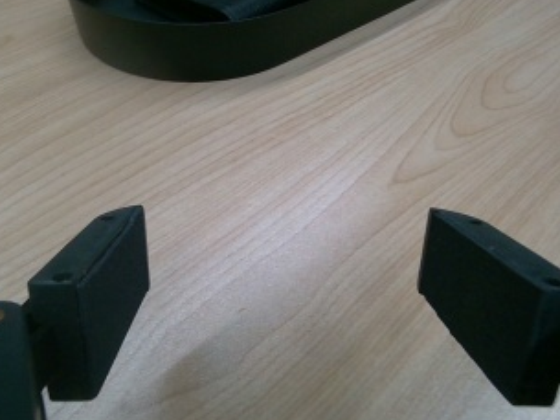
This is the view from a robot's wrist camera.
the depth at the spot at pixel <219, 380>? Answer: 0.114 m.
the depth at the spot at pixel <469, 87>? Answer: 0.216 m.
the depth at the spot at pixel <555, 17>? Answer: 0.272 m.
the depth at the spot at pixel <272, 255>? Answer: 0.141 m.
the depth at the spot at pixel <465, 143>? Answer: 0.187 m.
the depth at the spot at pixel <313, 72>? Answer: 0.216 m.
